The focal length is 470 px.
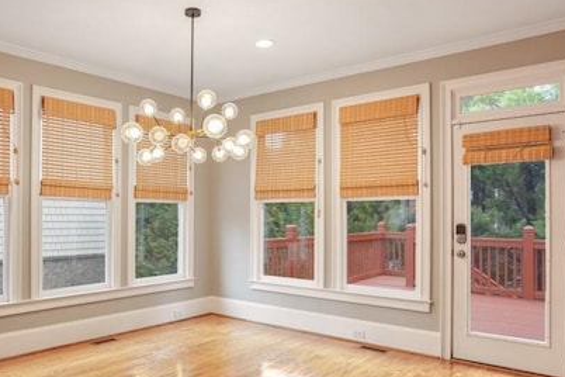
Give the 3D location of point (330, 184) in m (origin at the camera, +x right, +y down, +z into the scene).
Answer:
(0.51, -0.03, 5.32)

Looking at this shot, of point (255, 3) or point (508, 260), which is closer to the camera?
point (255, 3)

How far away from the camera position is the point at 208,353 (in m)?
4.37

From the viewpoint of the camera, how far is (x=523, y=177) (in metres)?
4.31

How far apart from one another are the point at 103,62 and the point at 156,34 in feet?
3.36

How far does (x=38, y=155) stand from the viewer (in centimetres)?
435

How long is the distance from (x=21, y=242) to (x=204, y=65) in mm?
2557

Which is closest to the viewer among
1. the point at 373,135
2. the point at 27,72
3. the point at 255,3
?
the point at 255,3

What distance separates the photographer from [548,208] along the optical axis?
13.8 ft

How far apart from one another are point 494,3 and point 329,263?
112 inches

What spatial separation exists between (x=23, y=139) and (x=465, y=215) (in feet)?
13.7

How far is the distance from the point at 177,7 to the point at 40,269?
2.75 metres

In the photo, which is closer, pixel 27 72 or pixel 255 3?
pixel 255 3

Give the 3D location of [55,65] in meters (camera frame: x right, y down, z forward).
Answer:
(-2.28, -1.23, 4.54)

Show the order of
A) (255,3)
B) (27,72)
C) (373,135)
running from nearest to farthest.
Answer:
(255,3) → (27,72) → (373,135)

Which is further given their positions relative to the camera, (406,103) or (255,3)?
(406,103)

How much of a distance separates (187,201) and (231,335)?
1820 millimetres

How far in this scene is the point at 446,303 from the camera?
4555 millimetres

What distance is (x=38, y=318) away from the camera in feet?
14.0

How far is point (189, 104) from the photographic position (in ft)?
19.8

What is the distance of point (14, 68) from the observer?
4.21 meters

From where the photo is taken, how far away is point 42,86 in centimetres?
442

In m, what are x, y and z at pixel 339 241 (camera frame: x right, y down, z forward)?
(0.60, 0.58, 5.24)
